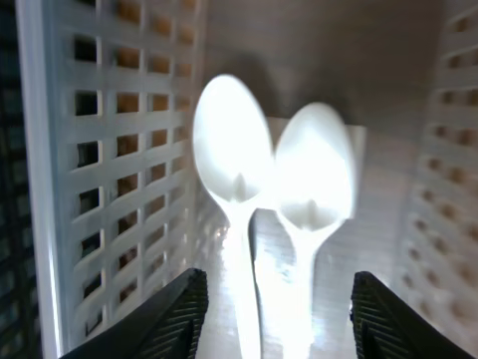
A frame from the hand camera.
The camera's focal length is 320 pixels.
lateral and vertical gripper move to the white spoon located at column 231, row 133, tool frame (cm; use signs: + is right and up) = [-2.0, 3.1]
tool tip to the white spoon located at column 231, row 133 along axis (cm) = 6.3
